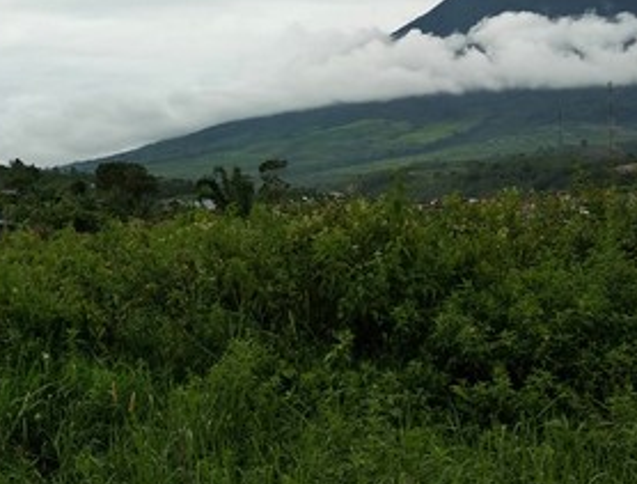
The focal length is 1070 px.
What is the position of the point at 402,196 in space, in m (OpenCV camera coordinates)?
(0.51, -0.29, 6.75)

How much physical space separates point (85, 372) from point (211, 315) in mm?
889

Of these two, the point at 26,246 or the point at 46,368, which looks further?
the point at 26,246

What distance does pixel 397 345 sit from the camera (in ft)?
19.7

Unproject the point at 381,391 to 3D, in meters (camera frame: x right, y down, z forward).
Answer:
(0.30, 0.73, 5.48)

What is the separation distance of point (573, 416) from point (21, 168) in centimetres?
3820

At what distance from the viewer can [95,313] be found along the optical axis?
592cm

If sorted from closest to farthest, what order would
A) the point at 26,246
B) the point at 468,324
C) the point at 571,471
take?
1. the point at 571,471
2. the point at 468,324
3. the point at 26,246

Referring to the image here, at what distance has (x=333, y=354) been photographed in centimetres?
563

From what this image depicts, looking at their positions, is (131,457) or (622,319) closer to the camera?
(131,457)

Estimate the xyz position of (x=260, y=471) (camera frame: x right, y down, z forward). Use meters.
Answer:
(-0.25, 0.96, 4.62)

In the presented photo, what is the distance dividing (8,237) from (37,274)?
1196 millimetres

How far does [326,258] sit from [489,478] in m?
2.00

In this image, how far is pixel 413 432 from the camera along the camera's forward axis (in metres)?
4.95

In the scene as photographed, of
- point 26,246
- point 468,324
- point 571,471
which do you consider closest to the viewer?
point 571,471

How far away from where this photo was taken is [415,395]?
5.47m

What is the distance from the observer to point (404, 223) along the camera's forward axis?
257 inches

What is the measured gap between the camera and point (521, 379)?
567 centimetres

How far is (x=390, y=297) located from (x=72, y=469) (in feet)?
6.95

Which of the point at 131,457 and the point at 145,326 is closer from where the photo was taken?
the point at 131,457

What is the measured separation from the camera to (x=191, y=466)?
4.65 m

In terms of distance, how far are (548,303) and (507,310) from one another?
27 cm

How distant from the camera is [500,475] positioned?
180 inches
